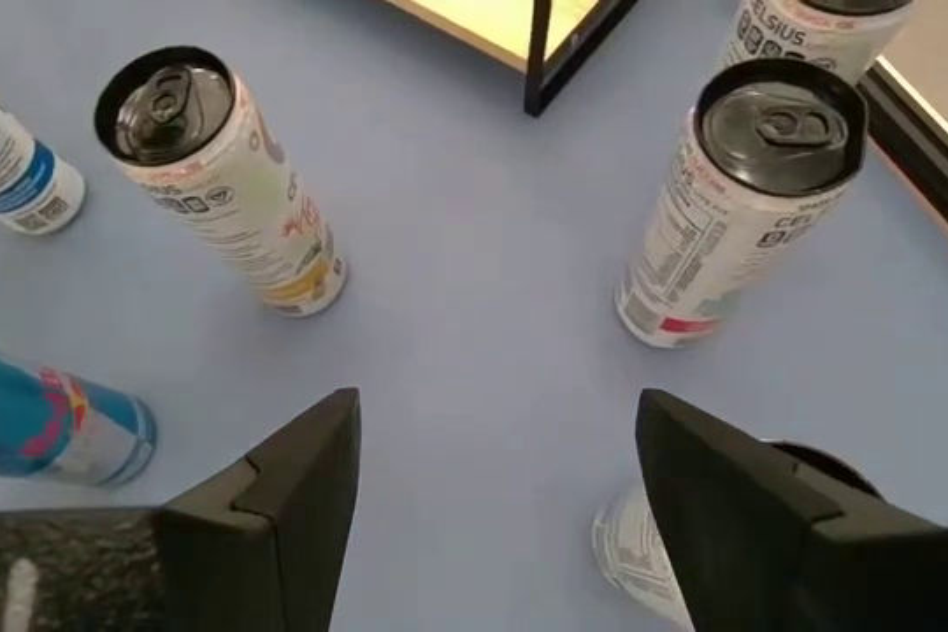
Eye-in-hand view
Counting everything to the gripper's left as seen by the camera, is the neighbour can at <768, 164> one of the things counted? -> no
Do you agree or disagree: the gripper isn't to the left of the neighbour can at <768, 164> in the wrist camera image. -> disagree
